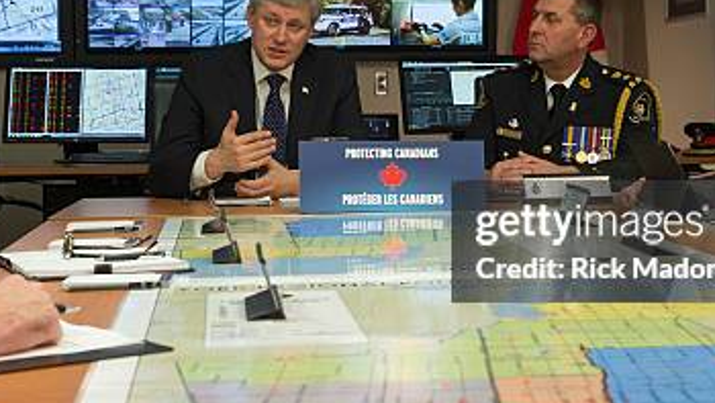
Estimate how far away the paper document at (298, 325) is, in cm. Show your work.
Opposite edges: (204, 332), (362, 329)
Physical size: about 17.1 cm
Size in the image = sqrt((362 - 204)^2 + (332 - 329)^2) = 158 px
Focal length: about 1210 px
Distance from the camera = focal length * physical size / size in the image = 1210 * 17.1 / 158 = 131.0 cm
